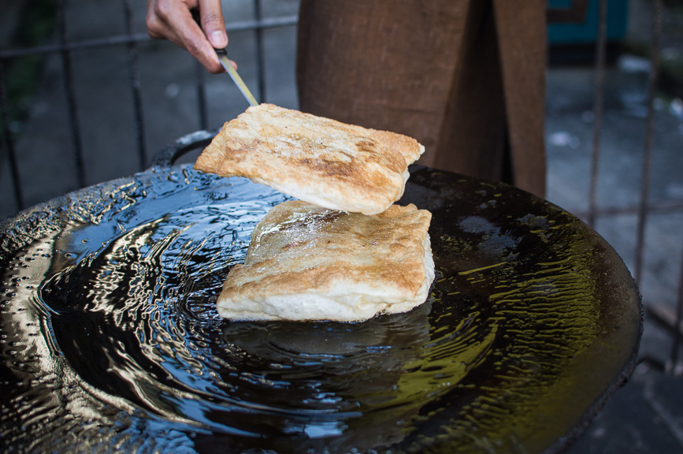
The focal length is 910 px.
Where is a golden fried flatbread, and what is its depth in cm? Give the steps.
Location: (313, 158)
Edges: (212, 142), (407, 173)
Size in pixels = sqrt((407 - 212)^2 + (173 - 142)^2) = 197 px
Actual size: about 16.5 cm
Depth = focal length * actual size / size in pixels = 910 * 16.5 / 197 = 76.2 cm
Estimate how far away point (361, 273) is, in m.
0.744
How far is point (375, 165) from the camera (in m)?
0.761
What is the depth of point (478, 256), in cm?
79.3
